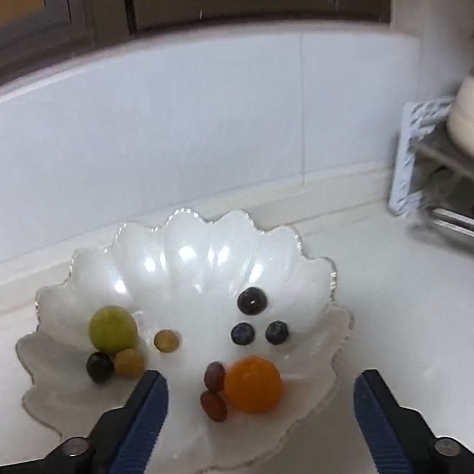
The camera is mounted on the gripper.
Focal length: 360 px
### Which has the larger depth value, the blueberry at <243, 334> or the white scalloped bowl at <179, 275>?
The white scalloped bowl, it's more distant.

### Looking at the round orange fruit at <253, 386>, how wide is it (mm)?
About 45 millimetres.

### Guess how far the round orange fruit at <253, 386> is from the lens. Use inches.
Approximately 10.2 inches.

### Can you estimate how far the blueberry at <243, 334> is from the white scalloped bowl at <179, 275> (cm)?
It comes to 10.8 centimetres.

